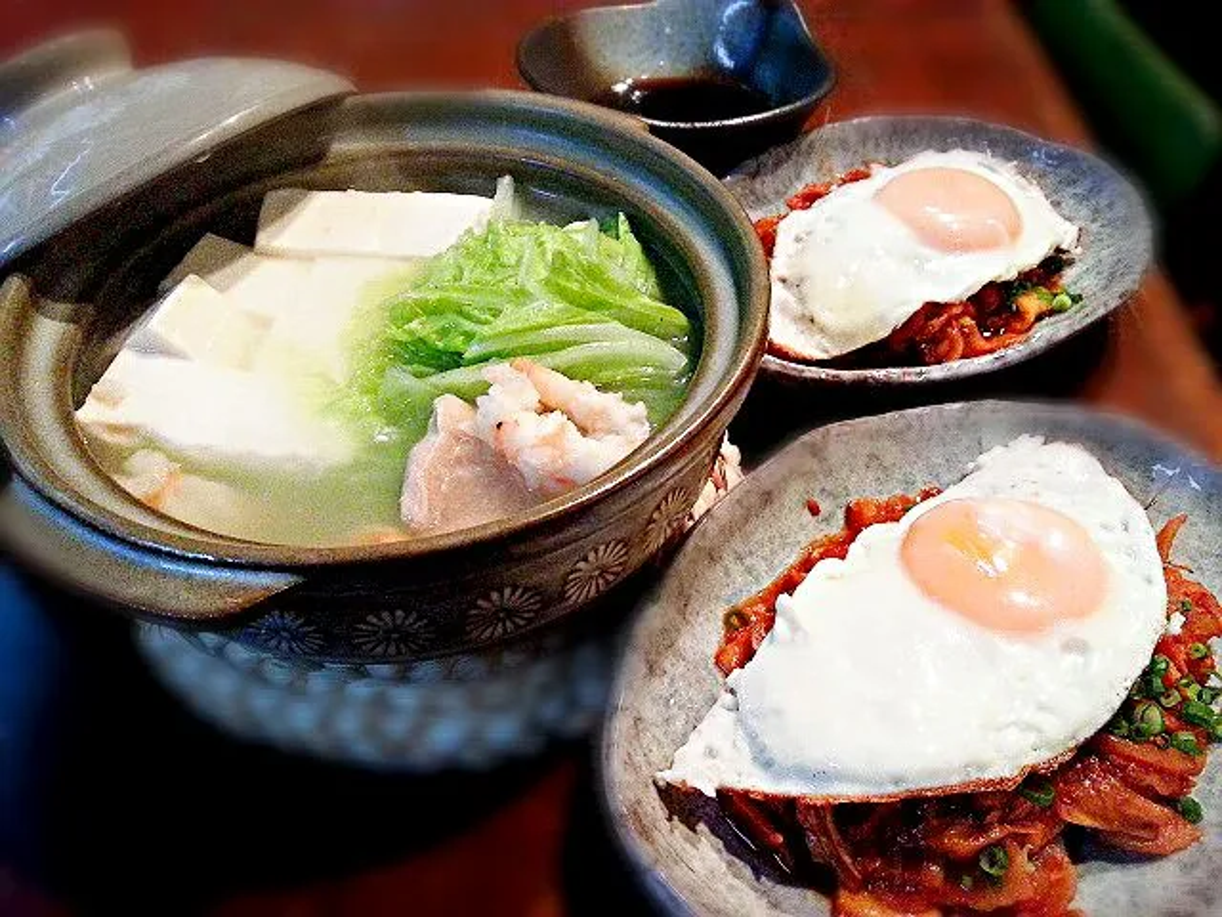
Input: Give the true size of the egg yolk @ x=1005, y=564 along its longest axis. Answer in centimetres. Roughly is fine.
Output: close to 5 cm
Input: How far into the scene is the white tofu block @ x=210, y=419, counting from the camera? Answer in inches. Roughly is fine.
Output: Estimated at 16 in.
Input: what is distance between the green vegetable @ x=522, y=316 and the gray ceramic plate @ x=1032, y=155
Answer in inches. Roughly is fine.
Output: Looks like 9 in.
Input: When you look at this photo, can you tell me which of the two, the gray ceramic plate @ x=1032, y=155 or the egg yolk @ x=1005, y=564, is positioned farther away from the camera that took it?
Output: The gray ceramic plate is the farther one.
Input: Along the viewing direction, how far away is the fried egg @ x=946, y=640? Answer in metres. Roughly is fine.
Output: Roughly 0.36 m.
